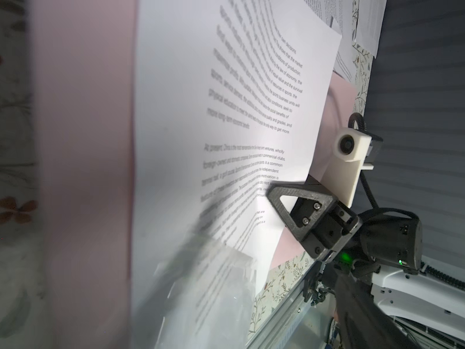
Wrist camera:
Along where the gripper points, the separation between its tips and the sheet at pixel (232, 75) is 49 millimetres.
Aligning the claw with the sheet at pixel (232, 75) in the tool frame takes 11 millimetres left and 85 millimetres up.
